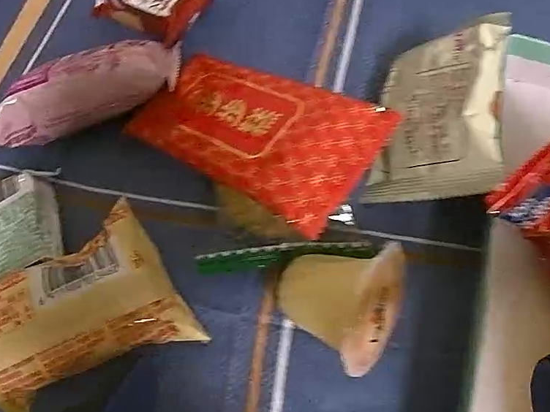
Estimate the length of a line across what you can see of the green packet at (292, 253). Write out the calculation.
True span ~ 7.1 cm
Endpoints: (196, 263), (372, 245)
Apparent span = sqrt((372 - 196)**2 + (263 - 245)**2) = 177 px
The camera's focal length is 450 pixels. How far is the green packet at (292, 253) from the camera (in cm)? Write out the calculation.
Distance from the camera = focal length * true span / apparent span = 450 * 7.1 / 177 = 18.1 cm
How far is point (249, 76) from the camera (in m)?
0.188
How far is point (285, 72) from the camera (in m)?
0.215
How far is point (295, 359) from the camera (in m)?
0.173
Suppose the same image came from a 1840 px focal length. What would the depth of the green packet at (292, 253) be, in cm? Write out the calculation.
Distance from the camera = focal length * true span / apparent span = 1840 * 7.1 / 177 = 73.8 cm
